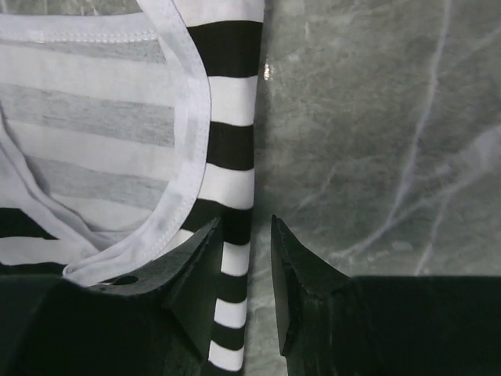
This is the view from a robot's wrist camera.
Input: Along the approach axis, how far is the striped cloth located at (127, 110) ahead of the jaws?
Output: 4.3 cm.
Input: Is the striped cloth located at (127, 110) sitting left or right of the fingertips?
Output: Left.
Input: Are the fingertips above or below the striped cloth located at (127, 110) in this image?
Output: Below.
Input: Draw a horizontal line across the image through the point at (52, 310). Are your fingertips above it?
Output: Yes.
